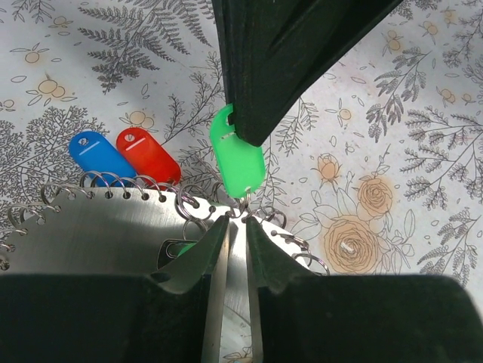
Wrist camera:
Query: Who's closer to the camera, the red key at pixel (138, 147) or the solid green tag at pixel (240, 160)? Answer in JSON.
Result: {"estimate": "solid green tag"}
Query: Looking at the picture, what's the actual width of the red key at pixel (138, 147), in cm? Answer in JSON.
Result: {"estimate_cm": 2.1}
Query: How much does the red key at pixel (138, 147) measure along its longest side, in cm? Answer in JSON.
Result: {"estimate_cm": 4.6}
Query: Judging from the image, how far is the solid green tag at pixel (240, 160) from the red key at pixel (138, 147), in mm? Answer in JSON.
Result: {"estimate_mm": 84}
